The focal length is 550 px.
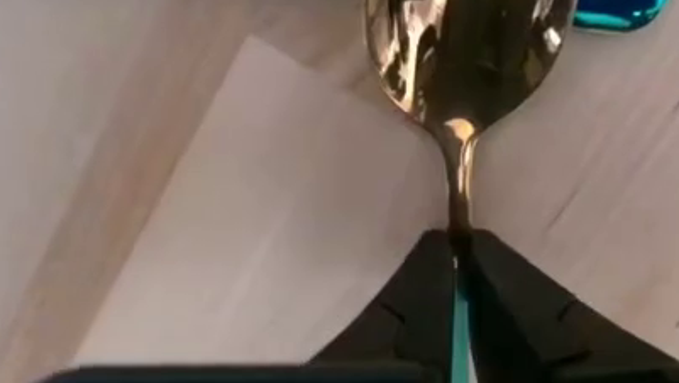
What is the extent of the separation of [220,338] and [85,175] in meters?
0.033

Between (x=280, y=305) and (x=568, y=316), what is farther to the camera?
(x=280, y=305)

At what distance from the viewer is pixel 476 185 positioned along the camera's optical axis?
0.083m

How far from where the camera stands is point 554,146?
0.261ft

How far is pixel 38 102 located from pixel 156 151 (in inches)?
0.67

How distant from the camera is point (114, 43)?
3.07 inches

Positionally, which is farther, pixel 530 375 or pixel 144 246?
pixel 144 246

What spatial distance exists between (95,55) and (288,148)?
0.029m

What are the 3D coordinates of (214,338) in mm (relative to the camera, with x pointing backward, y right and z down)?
(-93, -20, 24)

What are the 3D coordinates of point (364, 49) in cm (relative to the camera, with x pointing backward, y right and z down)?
(-7.6, 0.4, -2.0)

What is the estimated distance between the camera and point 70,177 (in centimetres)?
8.5

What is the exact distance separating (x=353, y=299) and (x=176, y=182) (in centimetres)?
3.3

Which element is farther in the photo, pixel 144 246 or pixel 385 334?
pixel 144 246

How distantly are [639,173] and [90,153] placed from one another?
3.23 inches

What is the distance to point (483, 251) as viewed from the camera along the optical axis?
0.282 feet

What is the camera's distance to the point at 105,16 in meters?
0.077

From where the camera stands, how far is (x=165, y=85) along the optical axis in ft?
0.261

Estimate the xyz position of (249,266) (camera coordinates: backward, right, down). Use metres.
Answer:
(-0.088, -0.014, 0.012)

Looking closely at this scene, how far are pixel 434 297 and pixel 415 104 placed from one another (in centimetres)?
2.7

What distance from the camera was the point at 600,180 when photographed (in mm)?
81

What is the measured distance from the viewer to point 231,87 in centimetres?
7.9
